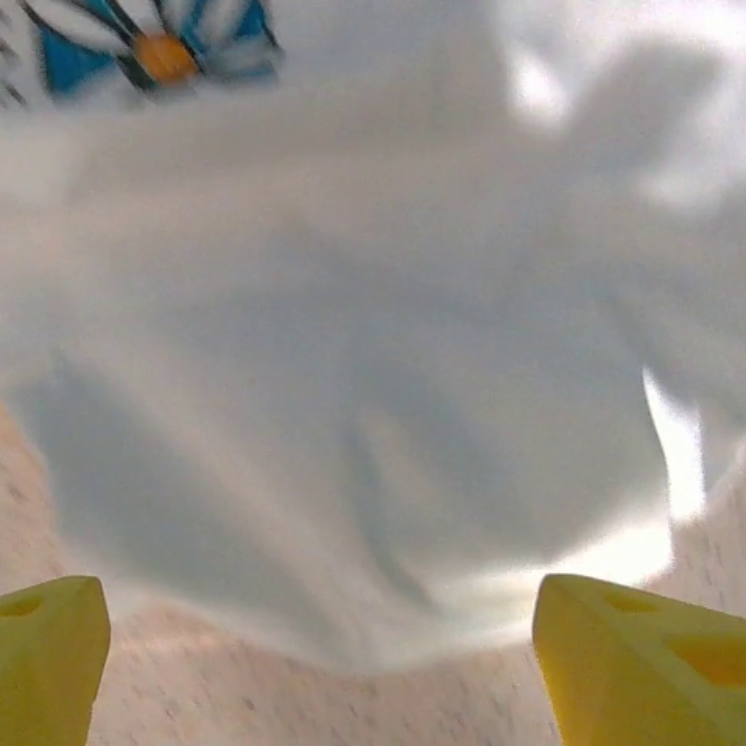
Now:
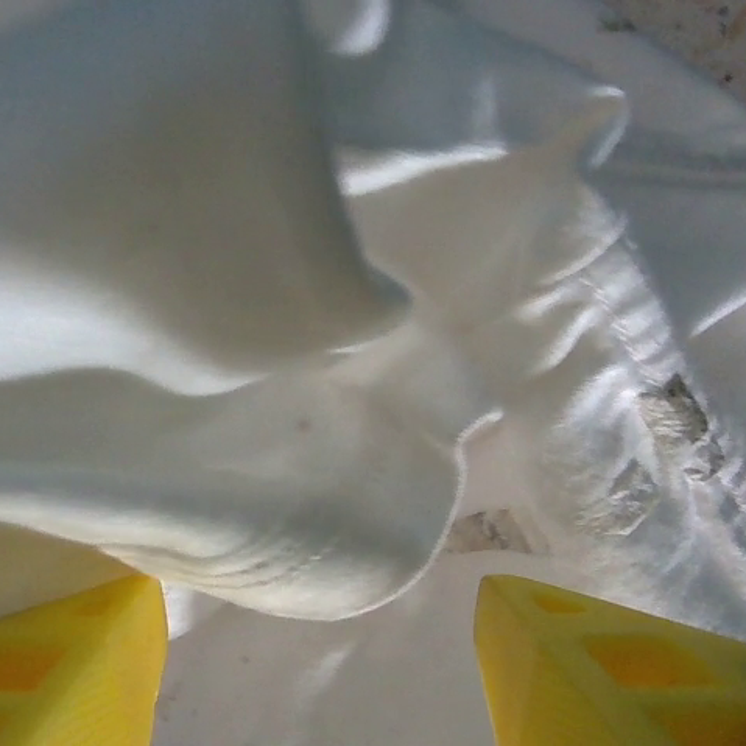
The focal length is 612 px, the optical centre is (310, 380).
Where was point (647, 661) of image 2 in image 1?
on the gripper
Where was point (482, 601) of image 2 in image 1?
on the gripper
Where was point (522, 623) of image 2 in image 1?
on the gripper
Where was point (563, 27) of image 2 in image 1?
out of view
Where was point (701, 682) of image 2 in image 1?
on the gripper
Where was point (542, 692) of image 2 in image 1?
on the gripper
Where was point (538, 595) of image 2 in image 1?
on the gripper
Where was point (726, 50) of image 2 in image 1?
out of view
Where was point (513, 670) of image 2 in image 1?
on the gripper
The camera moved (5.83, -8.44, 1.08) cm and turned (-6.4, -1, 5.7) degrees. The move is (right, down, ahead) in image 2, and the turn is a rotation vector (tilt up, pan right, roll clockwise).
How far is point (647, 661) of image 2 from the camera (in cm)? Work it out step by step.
In image 1: it moves with the camera, so can't triangulate
Depth by eye ≈ 7.1 cm
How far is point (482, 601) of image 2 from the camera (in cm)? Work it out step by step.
In image 1: it moves with the camera, so can't triangulate
Depth by eye ≈ 9.0 cm
